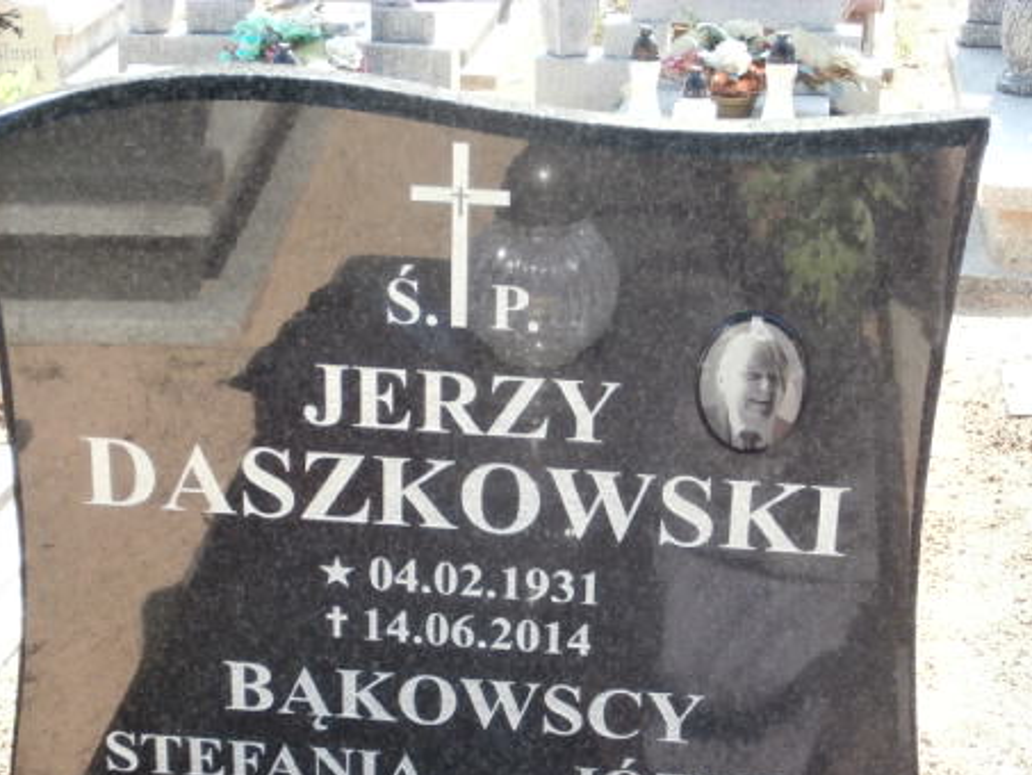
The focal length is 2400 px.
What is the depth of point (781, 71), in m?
4.92
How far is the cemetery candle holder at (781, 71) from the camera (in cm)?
495.0
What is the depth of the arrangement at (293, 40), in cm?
520.0
